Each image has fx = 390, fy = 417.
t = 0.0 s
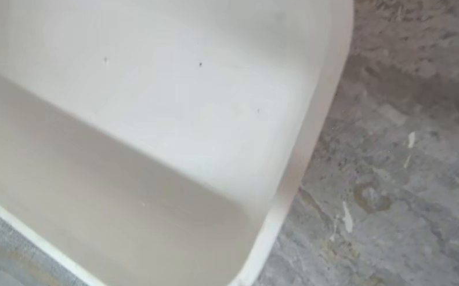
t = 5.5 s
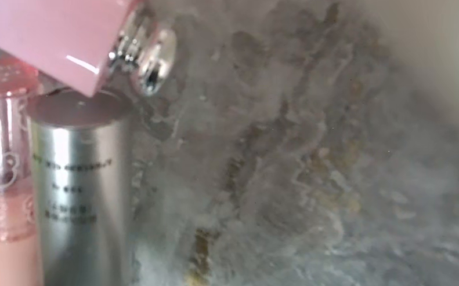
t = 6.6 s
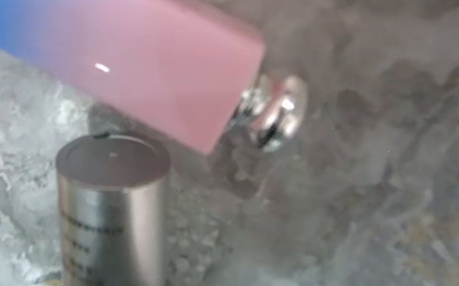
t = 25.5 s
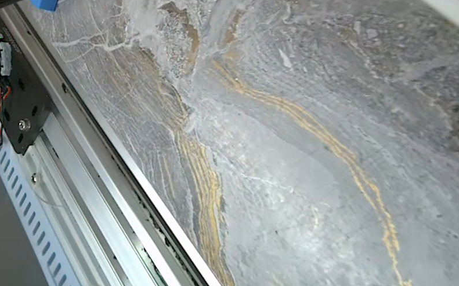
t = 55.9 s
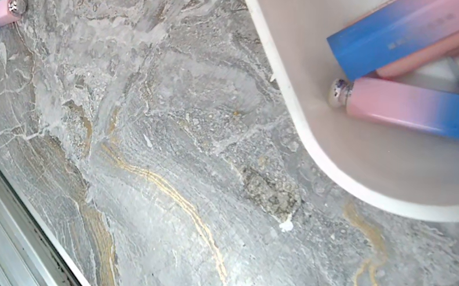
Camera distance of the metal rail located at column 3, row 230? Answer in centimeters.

Approx. 36.5 cm.

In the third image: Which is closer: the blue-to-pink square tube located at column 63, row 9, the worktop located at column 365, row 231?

The blue-to-pink square tube.

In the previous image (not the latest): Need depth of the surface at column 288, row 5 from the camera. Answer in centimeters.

Approx. 23.6 cm.

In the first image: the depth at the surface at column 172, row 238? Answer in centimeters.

Approx. 21.3 cm.

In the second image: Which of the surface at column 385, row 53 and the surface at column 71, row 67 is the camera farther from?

The surface at column 385, row 53.

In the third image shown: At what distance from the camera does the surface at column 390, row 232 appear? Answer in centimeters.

Approx. 9.6 cm.

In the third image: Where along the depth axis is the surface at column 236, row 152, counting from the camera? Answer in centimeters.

Approx. 8.8 cm.

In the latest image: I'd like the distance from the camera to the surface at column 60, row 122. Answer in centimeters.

Approx. 34.4 cm.

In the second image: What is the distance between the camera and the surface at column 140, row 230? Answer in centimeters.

Approx. 10.4 cm.

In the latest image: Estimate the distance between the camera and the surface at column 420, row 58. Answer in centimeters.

Approx. 23.0 cm.

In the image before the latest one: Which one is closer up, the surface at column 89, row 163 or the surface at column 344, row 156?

The surface at column 344, row 156.

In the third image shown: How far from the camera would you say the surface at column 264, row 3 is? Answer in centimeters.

Approx. 7.6 cm.

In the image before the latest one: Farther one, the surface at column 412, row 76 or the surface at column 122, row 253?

The surface at column 122, row 253.

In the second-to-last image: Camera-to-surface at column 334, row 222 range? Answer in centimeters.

Approx. 23.3 cm.

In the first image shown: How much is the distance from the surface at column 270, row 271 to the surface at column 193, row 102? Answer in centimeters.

Approx. 8.9 cm.

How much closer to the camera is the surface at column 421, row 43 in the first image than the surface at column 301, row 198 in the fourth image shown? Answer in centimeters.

4.5 cm.

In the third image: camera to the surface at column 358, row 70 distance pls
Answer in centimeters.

Approx. 8.2 cm.

